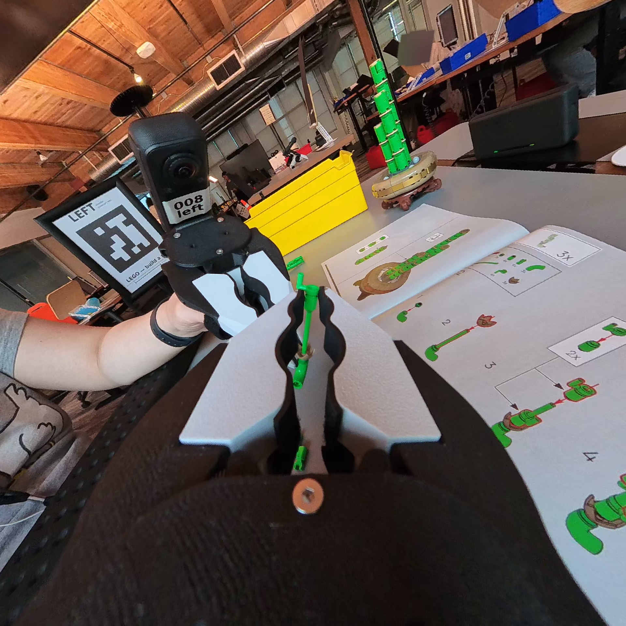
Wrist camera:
Prompt: In the actual world, the point at <589, 395> is how far from the point at <320, 254>?
A) 83.1 centimetres
B) 17.9 centimetres
C) 38.6 centimetres
D) 179.1 centimetres
Response: C

Prompt: Distance of the point at <108, 302> from the lens?
A) 261.2 centimetres
B) 2729.3 centimetres
C) 1248.4 centimetres
D) 571.0 centimetres
Response: A

Prompt: Is it the point at <150, 23> or the point at <130, 436> that's farther from the camera?
A) the point at <130, 436>
B) the point at <150, 23>
Response: B

Prompt: Tell me how far into the scene the point at <453, 327> sits, measured from the camera.
A) 10.6 centimetres
B) 33.2 centimetres
C) 18.7 centimetres
D) 6.0 centimetres
Response: C

